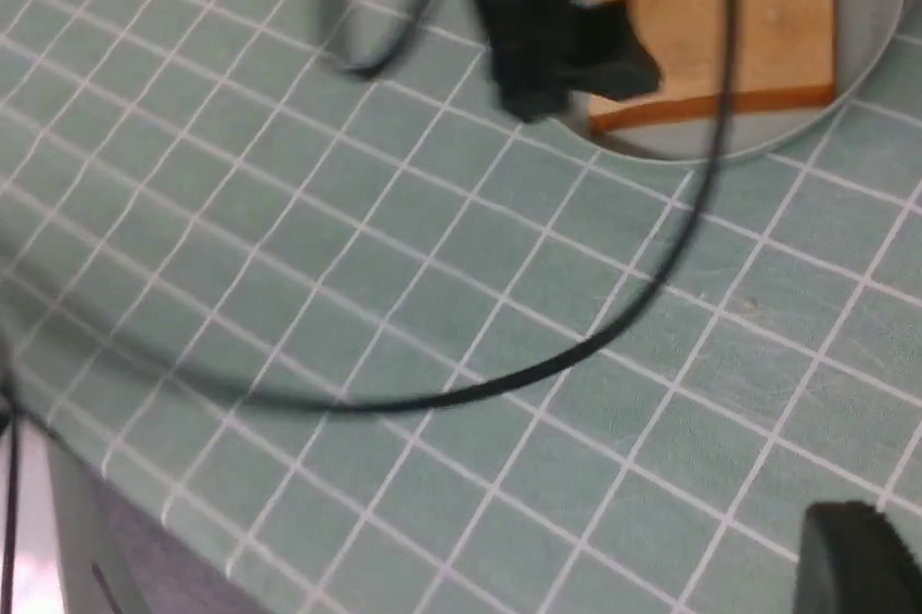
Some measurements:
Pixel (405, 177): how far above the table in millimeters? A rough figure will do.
0
